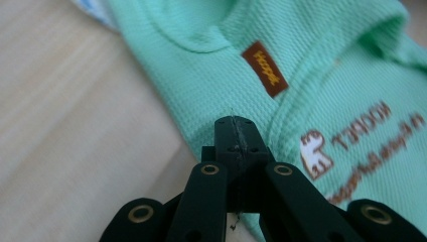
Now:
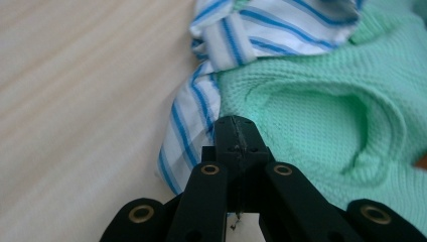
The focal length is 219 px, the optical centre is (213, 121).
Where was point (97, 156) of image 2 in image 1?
[1, 145]
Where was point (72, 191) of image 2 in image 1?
out of view
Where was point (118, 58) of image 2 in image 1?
[20, 44]
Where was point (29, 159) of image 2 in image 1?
out of view
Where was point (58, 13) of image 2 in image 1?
out of view
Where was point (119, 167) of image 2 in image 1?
[27, 153]
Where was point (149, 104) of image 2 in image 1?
[58, 86]
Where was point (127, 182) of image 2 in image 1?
[37, 165]
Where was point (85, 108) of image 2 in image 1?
out of view
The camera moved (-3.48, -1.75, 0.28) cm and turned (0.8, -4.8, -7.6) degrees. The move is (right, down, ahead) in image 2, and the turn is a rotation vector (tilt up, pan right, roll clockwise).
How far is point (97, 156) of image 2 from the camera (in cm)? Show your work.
Same point in image 1: (1, 145)
Lens distortion: small
Corrected for the turn = (1, 145) rotated by (-0.8, 4.8, 7.6) degrees = (32, 121)
Disparity in x = 32 - 97 = -65 px
Pixels from centre = 32 - 213 = -181 px
Depth = (focal length * move right - pixels from centre * move ahead) / disparity = (219 * (-3.48) - (-181) * 0.28) / (-65) = (-762.12 - (-50.68)) / (-65) = -711.44 / (-65) = 10.9 cm
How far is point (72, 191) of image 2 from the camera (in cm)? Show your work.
Same point in image 1: out of view, so can't triangulate
Depth ≈ 10.3 cm
